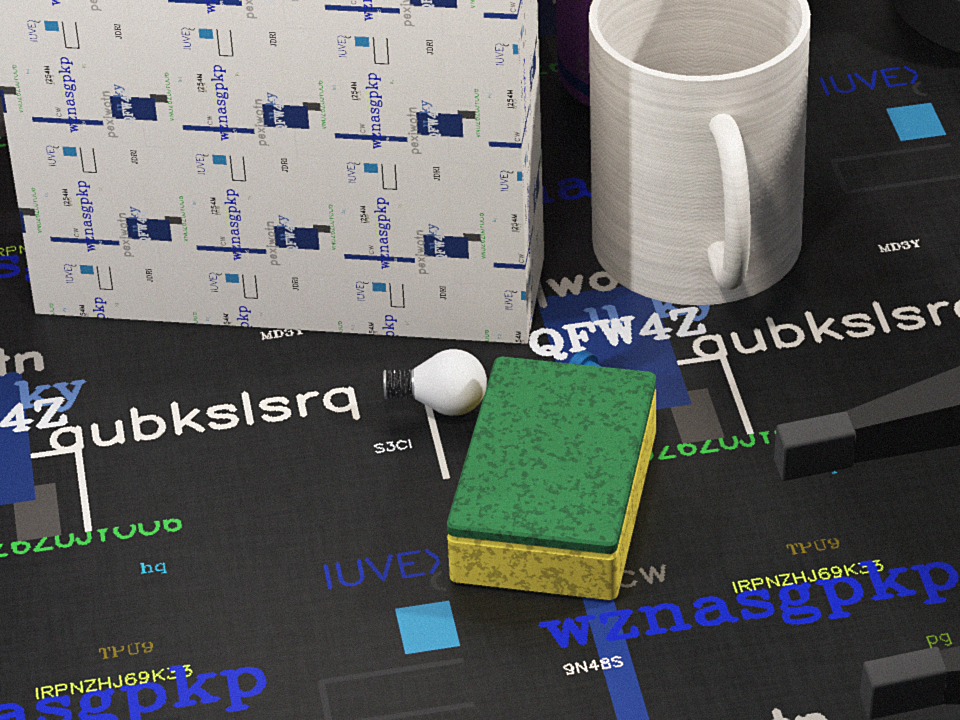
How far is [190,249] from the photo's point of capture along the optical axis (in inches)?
52.01

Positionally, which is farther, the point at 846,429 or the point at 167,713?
the point at 167,713

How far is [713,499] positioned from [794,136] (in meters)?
0.158

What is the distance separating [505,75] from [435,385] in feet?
0.416

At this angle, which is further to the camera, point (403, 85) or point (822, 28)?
point (822, 28)

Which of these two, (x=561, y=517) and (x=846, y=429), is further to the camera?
(x=561, y=517)

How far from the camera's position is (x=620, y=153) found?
1313 mm

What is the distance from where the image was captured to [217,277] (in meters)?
1.329

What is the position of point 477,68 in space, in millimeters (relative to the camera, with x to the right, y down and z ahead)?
(-1, -110, 1243)

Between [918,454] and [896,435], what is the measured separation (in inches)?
8.07

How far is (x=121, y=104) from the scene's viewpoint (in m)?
1.277

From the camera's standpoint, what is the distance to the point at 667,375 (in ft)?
4.309

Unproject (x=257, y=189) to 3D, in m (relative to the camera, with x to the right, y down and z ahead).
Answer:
(-0.087, -0.067, 1.296)

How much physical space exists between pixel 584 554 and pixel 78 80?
0.892ft

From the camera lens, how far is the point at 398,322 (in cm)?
133.2

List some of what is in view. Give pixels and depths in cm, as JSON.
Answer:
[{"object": "sponge", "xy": [553, 478], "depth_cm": 122.5}, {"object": "mug", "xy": [698, 144], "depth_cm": 129.2}]

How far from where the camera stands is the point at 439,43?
1238mm

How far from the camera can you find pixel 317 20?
1239 millimetres
